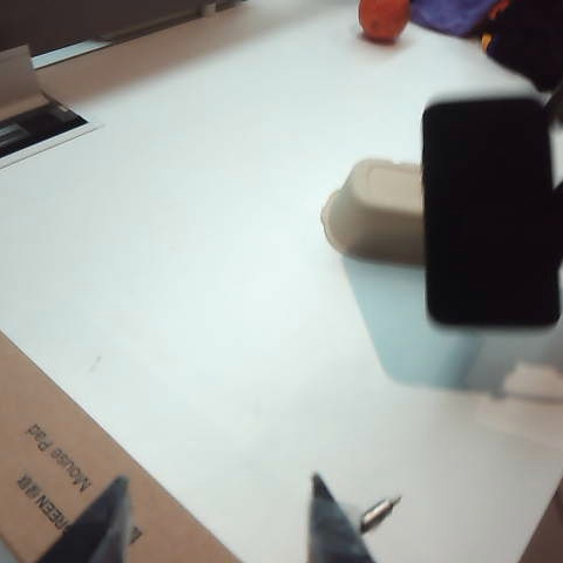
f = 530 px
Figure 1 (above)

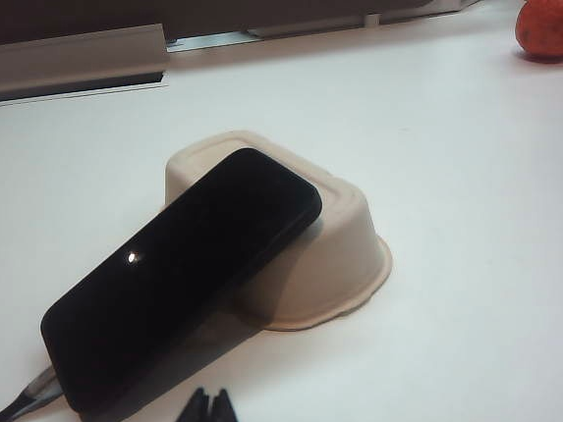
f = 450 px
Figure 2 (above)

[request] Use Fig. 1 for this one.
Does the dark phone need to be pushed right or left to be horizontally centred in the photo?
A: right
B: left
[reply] B
